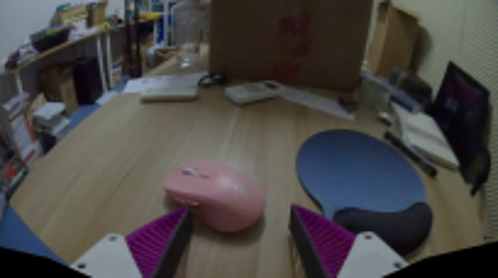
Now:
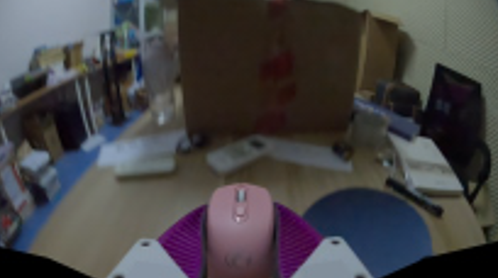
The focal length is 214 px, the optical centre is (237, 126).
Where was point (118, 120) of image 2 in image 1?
[136, 76]
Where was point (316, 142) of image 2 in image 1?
[324, 95]
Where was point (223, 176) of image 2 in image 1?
[239, 105]
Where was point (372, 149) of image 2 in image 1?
[375, 111]
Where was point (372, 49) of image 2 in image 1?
[390, 38]
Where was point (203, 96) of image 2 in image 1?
[228, 41]
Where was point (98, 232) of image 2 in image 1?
[119, 139]
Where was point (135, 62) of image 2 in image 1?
[157, 24]
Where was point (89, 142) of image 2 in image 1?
[104, 97]
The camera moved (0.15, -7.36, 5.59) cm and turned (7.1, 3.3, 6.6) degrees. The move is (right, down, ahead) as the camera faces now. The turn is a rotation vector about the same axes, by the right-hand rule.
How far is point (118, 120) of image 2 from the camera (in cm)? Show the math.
Same point in image 1: (136, 76)
Lens distortion: too large to triangulate
Depth by eye ≈ 221.3 cm
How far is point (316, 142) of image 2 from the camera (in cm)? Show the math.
Same point in image 1: (324, 95)
Lens distortion: too large to triangulate
Depth by eye ≈ 46.5 cm
